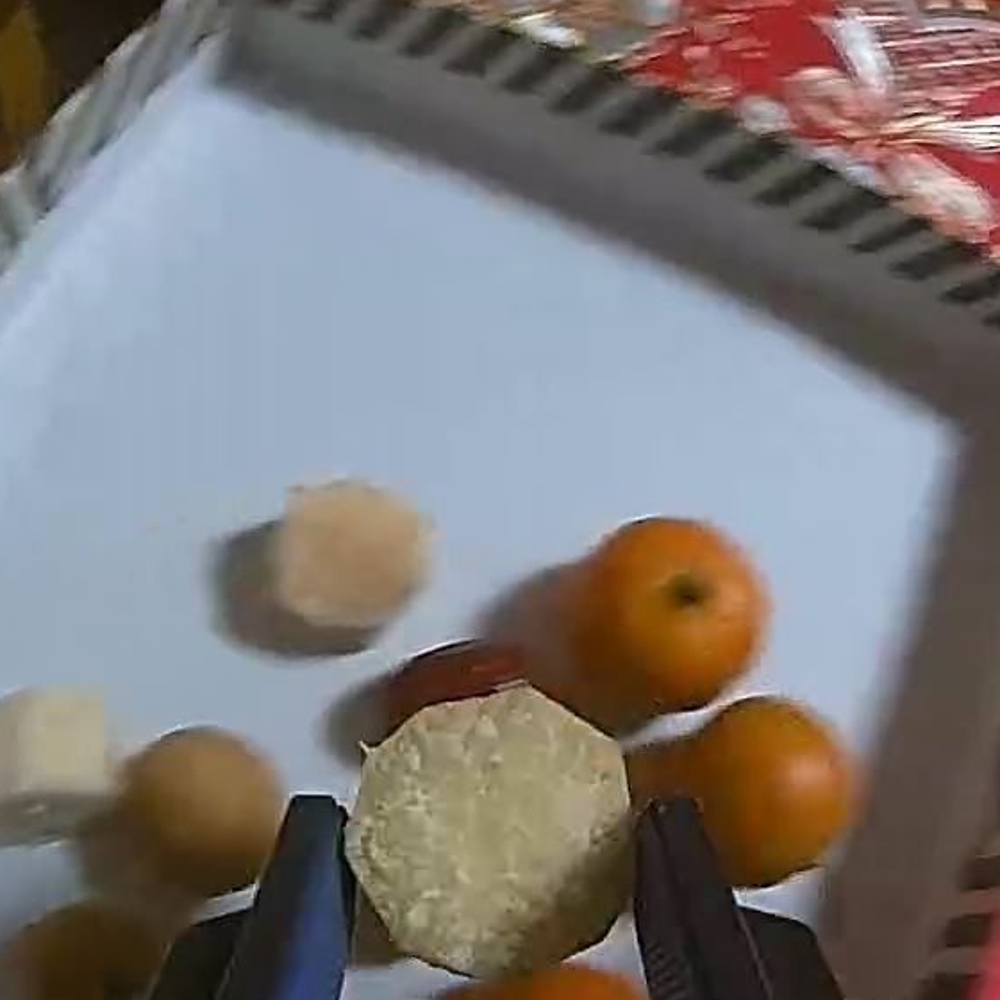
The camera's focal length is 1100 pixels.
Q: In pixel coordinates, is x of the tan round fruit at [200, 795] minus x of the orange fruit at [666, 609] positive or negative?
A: Negative.
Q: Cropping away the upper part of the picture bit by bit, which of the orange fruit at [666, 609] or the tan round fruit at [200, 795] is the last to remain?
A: The tan round fruit.
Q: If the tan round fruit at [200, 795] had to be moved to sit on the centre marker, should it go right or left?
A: Right.
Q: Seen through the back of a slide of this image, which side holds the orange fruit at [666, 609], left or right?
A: Left.
